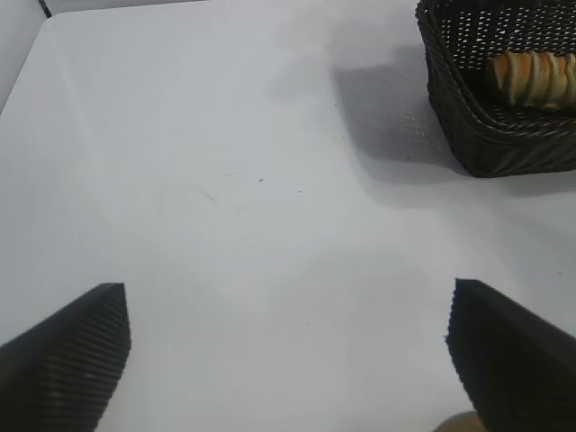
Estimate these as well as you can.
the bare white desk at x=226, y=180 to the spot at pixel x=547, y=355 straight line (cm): 42.0
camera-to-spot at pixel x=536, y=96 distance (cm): 49.5
